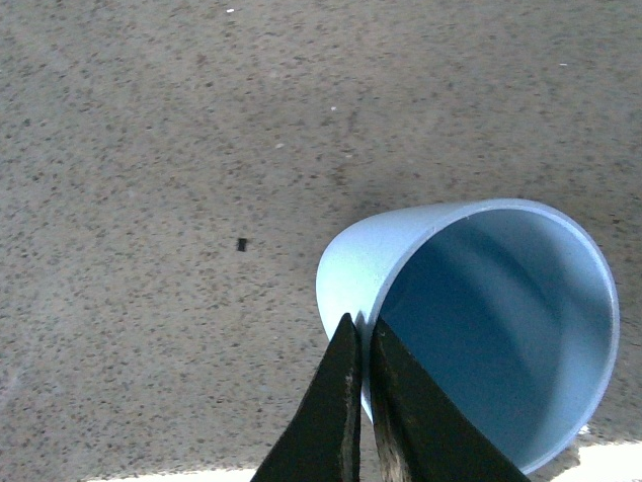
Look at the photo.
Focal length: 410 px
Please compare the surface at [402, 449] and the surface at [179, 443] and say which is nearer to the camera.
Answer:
The surface at [402, 449]
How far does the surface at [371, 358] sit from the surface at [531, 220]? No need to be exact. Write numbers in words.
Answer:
Seven centimetres
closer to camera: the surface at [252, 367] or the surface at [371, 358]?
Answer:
The surface at [371, 358]
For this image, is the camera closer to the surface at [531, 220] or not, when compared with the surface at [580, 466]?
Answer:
Yes
